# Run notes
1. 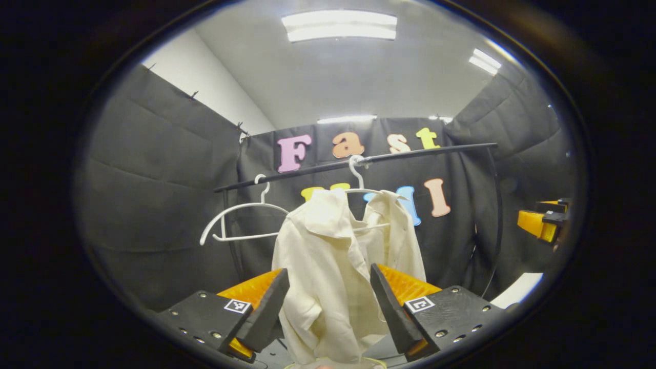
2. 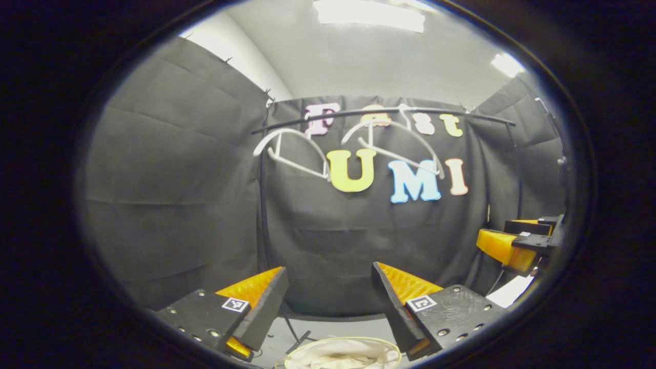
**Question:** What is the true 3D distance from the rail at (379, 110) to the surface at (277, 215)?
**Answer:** 905 mm

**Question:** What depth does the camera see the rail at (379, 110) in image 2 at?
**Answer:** 437 mm

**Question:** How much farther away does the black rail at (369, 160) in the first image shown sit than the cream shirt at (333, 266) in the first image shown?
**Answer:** 139 mm

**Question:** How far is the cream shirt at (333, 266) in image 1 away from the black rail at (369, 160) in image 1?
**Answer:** 295 mm

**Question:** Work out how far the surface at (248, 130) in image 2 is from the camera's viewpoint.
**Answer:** 1059 mm

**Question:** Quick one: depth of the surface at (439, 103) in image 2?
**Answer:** 1054 mm

